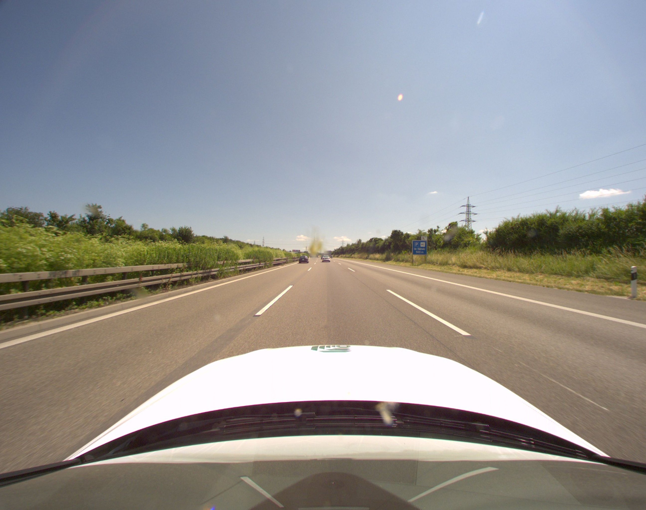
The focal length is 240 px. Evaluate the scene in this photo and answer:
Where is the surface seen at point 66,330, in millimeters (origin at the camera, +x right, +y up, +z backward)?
(-5498, -1599, -5089)

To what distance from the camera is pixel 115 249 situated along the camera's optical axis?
7.86 metres

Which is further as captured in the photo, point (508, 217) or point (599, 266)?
point (508, 217)

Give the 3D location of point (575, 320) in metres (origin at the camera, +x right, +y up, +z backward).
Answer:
(5.60, -1.49, -5.47)

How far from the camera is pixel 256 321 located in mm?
5657

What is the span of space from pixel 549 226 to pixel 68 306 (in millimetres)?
26403

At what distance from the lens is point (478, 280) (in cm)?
1433

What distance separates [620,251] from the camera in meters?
12.8

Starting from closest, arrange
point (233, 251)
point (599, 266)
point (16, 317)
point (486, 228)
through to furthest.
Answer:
point (16, 317) → point (599, 266) → point (233, 251) → point (486, 228)

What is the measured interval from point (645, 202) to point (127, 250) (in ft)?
80.5

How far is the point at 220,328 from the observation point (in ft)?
16.9

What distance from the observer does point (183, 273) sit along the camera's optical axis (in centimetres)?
1112

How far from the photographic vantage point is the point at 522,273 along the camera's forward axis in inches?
654

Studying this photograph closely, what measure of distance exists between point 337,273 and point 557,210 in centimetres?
1701

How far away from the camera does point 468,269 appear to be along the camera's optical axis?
22175mm

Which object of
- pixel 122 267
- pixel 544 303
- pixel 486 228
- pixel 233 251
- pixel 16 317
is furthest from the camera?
pixel 486 228

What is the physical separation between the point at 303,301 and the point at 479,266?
64.2ft

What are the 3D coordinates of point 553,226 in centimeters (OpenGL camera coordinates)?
(1628, 195, -1743)

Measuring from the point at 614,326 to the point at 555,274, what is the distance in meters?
11.9

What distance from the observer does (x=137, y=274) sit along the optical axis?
29.5 feet

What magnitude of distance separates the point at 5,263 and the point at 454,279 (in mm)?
17441

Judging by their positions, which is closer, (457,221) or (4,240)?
(4,240)

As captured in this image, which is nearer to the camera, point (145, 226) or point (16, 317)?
point (16, 317)
